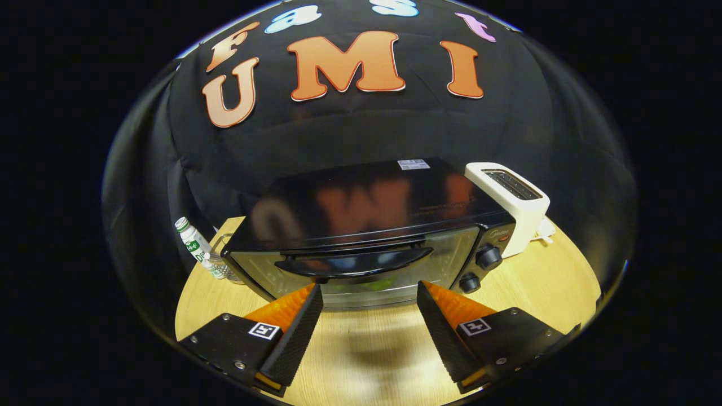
Measure how far the point at 375,133 and the door at pixel 361,270 are from each other. Measure in cm. Format: JSON
Answer:
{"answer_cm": 51.8}
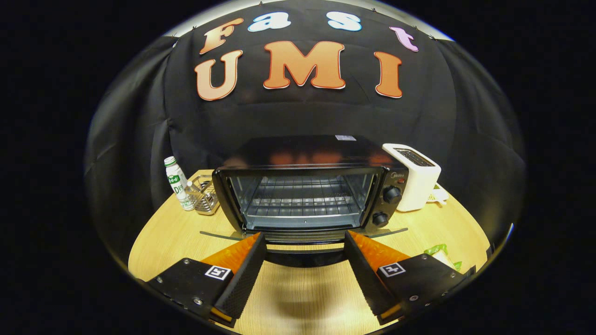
Measure how far the point at 290,76 and the point at 348,67 are from each other. Measure in cm. Format: JSON
Answer:
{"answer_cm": 26.0}
